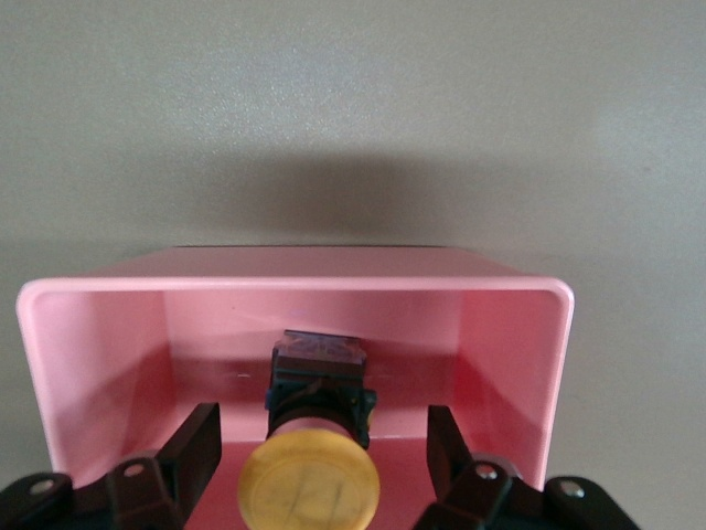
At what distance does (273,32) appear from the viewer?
0.520ft

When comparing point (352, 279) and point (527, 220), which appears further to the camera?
point (527, 220)

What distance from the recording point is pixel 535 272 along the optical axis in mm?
189

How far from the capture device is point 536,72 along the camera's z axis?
0.553 ft

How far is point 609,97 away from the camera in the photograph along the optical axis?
0.567ft

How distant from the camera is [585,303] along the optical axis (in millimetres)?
195

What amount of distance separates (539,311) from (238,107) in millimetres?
131

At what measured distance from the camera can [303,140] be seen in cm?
16.9

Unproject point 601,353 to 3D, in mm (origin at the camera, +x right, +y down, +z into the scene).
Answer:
(117, 42, 202)

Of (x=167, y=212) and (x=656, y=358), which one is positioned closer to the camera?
(x=167, y=212)

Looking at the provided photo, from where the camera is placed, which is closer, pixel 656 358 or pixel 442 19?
pixel 442 19

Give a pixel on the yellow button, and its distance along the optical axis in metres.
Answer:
(309, 483), 0.111 metres

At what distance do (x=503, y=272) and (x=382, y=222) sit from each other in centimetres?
6.4

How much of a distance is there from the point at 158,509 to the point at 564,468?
203 millimetres

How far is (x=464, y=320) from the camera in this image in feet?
0.610

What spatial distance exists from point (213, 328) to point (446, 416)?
0.339ft

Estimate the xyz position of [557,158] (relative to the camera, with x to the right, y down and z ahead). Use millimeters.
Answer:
(84, -45, 177)

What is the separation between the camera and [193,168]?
0.168m
